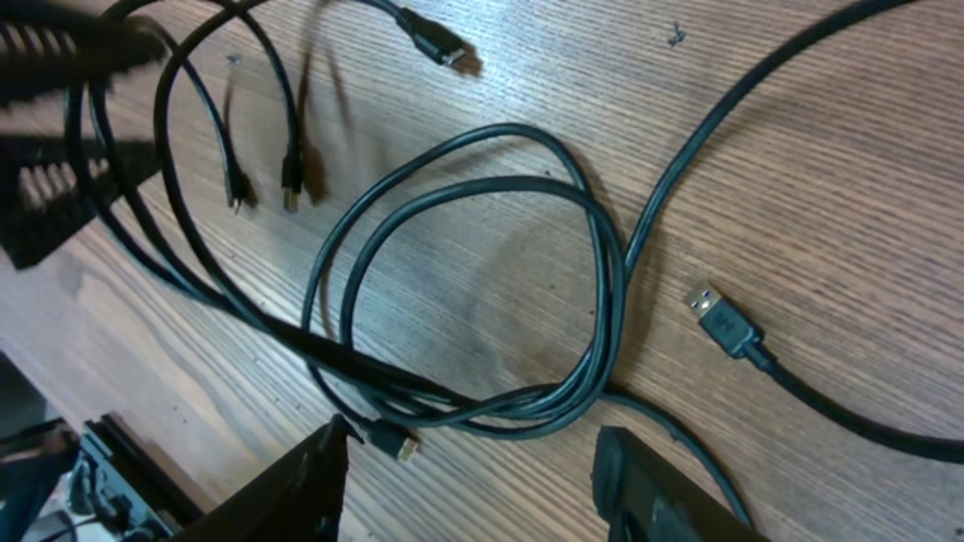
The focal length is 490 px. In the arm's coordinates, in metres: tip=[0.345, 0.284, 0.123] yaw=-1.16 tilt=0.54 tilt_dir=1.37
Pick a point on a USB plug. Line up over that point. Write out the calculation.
USB plug: pixel (723, 319)
Going straight down, the gripper lands at: (602, 324)
Error right in the picture ≈ 0.044 m
Error up in the picture ≈ 0.006 m
Picture right, in the arm's axes = (cos(yaw), sin(yaw)) = (cos(-1.16), sin(-1.16)) = (0.399, -0.917)
Picture up, in the arm's axes = (-sin(yaw), cos(yaw)) = (0.917, 0.399)
Move = error right × picture right + error up × picture up = 0.044 × (0.399, -0.917) + 0.006 × (0.917, 0.399) = (0.023, -0.038) m
Target = tip + move = (0.345, 0.284) + (0.023, -0.038) = (0.368, 0.246) m
Distance to move = √(0.023² + (-0.038)²) = 0.044 m
Already lined up (within 0.02 m)? 0.044 ≥ 0.02, so no
